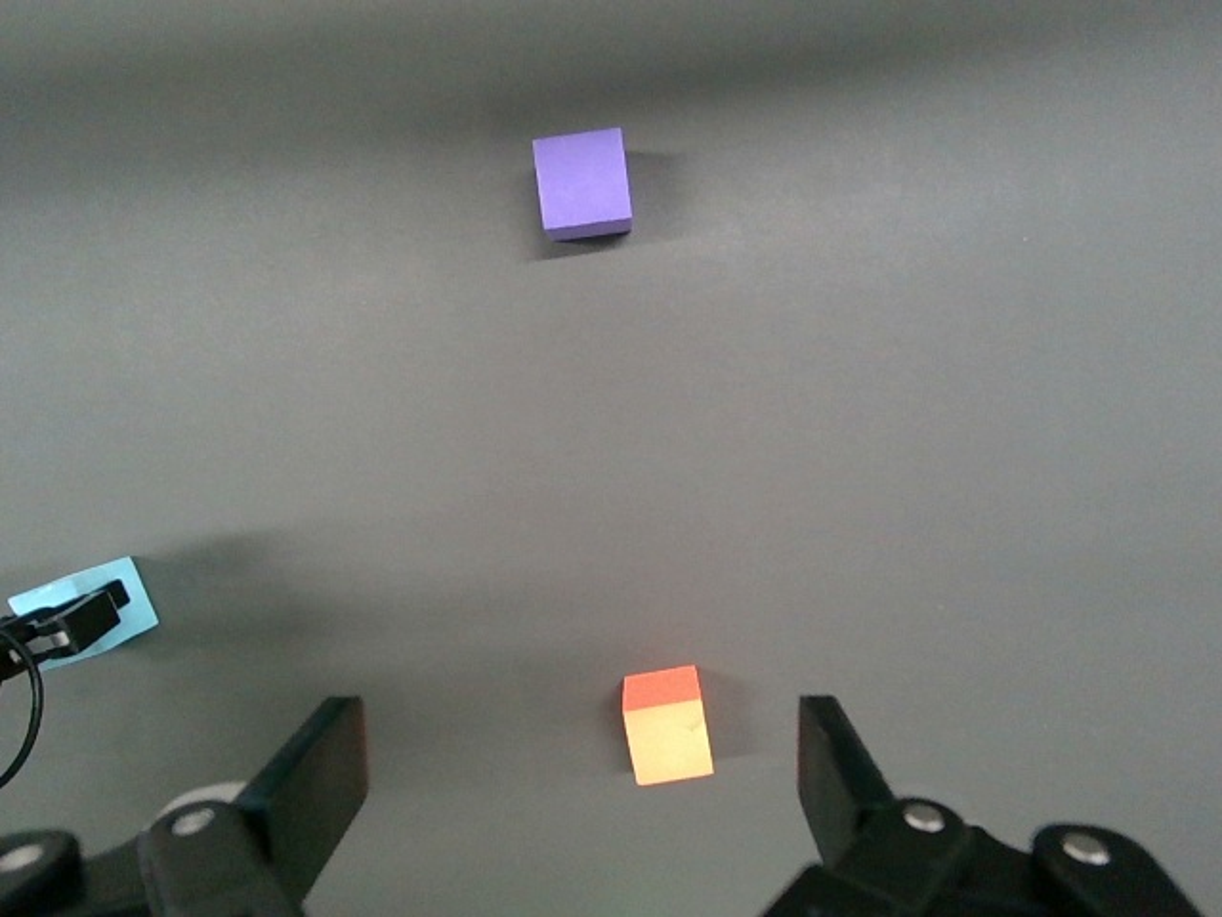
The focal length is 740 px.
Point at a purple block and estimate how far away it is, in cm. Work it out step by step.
Pixel: (579, 167)
Endpoints: (576, 135), (590, 235)
Size in pixels = √((590 - 576)² + (235 - 135)²) = 101 px
Physical size ≈ 6.7 cm
Distance from the camera = focal length × physical size / size in pixels = 740 × 6.7 / 101 = 49.1 cm
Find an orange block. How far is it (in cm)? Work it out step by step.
Pixel: (663, 707)
Endpoints: (656, 671), (674, 780)
Size in pixels = √((674 - 656)² + (780 - 671)²) = 110 px
Physical size ≈ 8.5 cm
Distance from the camera = focal length × physical size / size in pixels = 740 × 8.5 / 110 = 57.2 cm
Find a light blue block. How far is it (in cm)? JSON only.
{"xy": [138, 616], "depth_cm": 60.5}
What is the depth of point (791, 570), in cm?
60.4
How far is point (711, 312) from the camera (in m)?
0.573
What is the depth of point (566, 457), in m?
0.594
